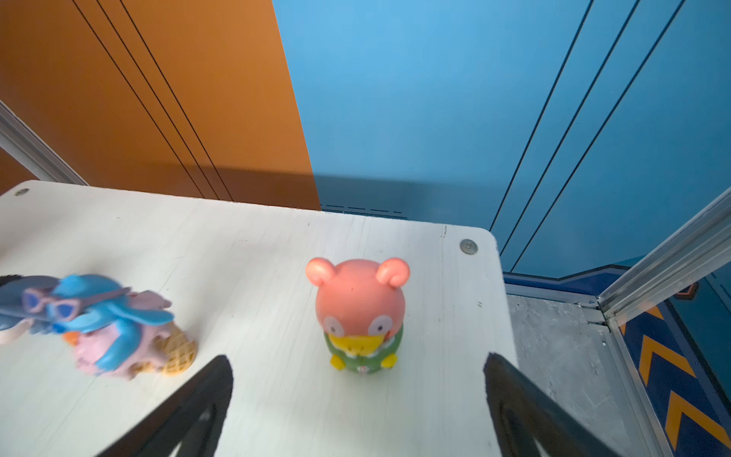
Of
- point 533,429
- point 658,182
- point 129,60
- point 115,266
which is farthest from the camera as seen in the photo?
point 129,60

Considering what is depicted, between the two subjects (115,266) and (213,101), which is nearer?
(115,266)

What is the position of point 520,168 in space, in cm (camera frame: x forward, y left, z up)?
(37.2, -23.8, 7.2)

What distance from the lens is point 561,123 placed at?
1.044 ft

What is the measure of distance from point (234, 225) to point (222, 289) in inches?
2.30

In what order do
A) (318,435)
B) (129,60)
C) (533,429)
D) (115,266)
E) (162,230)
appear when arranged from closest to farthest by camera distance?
(533,429), (318,435), (115,266), (162,230), (129,60)

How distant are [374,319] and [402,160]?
0.33 metres

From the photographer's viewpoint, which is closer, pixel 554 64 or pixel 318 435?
pixel 318 435

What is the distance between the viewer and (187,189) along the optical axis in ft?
1.84

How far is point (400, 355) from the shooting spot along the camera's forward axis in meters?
0.15

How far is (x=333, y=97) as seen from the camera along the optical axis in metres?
0.35

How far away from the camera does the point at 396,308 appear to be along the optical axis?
0.362ft

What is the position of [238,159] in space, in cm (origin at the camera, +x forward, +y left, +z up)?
(47.1, 21.8, 10.6)

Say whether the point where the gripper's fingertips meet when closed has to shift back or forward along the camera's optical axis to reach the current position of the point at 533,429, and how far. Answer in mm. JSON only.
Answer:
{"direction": "back", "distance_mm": 26}

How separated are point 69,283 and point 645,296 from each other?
0.72m

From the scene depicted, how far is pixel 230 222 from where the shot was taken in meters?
0.23

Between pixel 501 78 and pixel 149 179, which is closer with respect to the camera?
pixel 501 78

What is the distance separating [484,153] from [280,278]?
32.6 centimetres

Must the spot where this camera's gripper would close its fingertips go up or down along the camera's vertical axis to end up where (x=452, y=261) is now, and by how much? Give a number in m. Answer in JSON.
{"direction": "up", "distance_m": 0.024}

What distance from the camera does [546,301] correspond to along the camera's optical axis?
0.51 meters

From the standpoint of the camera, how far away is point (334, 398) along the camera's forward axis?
0.14 m

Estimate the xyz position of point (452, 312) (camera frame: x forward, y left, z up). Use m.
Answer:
(0.159, -0.059, -0.053)

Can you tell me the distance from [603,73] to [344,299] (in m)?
0.37

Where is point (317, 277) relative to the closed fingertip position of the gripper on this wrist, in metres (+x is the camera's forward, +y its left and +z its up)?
(0.019, 0.016, 0.027)

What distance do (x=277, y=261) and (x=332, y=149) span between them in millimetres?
258

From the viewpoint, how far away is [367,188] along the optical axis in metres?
0.46

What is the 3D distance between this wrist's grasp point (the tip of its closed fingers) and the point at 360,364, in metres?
0.03
